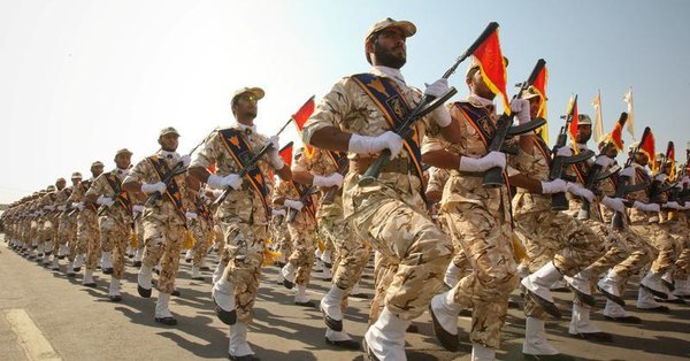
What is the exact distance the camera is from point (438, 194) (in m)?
7.42

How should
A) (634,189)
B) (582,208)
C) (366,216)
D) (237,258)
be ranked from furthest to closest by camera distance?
(634,189) → (582,208) → (237,258) → (366,216)

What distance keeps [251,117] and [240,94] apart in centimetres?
31

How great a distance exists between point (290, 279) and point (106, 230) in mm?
3965

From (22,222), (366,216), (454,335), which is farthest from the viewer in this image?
(22,222)

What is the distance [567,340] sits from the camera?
5402 mm

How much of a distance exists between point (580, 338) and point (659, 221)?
4.98 metres

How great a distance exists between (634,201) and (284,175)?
6.68 m

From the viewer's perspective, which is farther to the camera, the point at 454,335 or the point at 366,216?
the point at 454,335

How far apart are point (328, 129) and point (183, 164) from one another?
5.08 m

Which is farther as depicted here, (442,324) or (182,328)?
(182,328)

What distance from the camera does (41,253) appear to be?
1812 cm

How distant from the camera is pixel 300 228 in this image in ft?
28.9

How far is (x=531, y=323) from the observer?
4676 mm

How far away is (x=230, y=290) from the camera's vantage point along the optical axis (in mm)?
4875

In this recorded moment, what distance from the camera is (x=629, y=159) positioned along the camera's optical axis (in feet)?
26.1

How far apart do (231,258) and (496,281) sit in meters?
2.79

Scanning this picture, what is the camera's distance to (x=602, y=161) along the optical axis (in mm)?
6613

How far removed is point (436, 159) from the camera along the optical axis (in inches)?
164

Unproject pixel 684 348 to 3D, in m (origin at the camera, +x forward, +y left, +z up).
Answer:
(5.13, -3.78, -1.87)

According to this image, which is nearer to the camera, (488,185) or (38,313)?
(488,185)

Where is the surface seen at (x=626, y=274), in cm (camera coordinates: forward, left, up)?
(661, -403, -134)

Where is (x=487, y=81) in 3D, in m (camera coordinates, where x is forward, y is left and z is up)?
(4.32, -1.33, 0.93)
